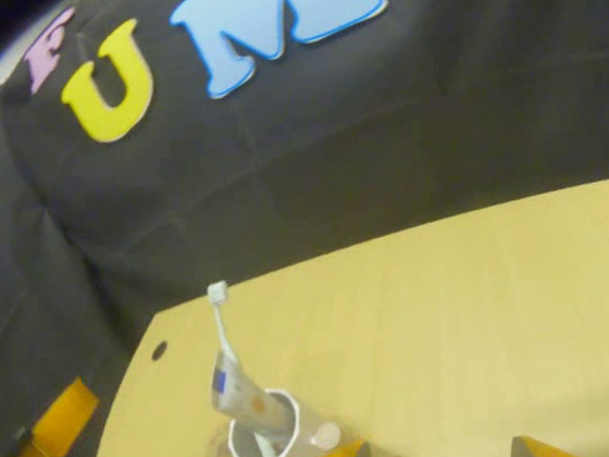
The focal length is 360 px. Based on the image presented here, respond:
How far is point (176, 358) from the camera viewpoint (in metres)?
0.547

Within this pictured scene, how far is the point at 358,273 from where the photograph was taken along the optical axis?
0.488m

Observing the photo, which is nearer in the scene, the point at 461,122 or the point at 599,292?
the point at 599,292

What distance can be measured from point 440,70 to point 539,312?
0.396 metres

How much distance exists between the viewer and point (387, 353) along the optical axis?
32.8cm

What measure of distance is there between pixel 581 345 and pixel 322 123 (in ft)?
1.604

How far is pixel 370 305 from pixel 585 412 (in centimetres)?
28.3

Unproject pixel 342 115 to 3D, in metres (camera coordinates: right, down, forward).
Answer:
(0.045, -0.198, 0.518)

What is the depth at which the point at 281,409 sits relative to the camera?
0.216 m

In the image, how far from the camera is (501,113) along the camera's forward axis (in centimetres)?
43.2

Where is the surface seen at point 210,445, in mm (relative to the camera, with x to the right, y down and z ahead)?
(-141, 274, 338)

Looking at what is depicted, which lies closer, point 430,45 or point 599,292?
point 599,292

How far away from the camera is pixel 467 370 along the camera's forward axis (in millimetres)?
259

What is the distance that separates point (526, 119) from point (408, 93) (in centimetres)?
18.1

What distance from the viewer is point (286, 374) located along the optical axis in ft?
1.272

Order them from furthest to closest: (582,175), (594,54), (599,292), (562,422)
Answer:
(582,175) → (594,54) → (599,292) → (562,422)

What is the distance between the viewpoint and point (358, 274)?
485mm
